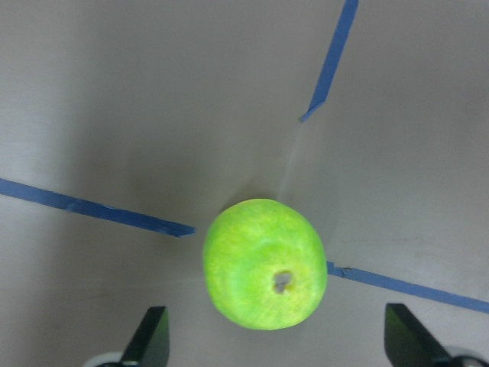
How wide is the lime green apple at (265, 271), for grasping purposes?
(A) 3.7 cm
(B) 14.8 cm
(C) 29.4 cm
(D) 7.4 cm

(D) 7.4 cm

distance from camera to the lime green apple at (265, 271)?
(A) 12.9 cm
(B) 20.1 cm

(B) 20.1 cm

